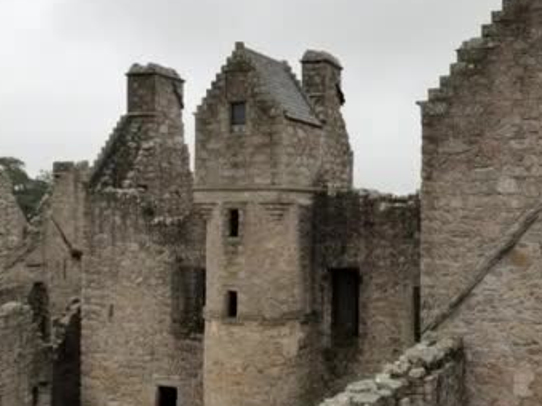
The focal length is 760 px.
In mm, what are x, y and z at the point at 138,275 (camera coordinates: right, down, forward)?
(-3107, 1707, 18254)

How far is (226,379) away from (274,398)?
1.02 m

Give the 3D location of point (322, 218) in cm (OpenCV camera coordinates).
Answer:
(104, 31, 1541)

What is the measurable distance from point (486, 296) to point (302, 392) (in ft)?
17.0

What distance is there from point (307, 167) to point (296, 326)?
312cm

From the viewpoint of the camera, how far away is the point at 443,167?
449 inches

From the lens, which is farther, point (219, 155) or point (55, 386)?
point (55, 386)

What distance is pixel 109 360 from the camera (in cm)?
1863

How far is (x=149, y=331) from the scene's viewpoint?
59.6 ft

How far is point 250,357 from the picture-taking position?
14630mm

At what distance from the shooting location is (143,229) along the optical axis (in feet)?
59.6

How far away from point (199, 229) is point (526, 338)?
28.6ft

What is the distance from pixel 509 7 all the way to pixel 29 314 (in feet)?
44.7

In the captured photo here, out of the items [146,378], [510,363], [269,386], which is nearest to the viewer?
[510,363]

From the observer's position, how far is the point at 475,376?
11008 mm

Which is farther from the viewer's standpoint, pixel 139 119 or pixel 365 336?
pixel 139 119

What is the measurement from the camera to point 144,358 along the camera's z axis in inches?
719

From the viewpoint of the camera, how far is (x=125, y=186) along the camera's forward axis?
19.1 m

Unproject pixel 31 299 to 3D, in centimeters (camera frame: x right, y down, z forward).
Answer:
(-736, 297, 2412)

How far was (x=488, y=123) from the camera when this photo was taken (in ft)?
36.3

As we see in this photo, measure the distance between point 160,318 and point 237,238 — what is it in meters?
4.29

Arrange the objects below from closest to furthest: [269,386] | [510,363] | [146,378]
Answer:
[510,363]
[269,386]
[146,378]

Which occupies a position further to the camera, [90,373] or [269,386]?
[90,373]
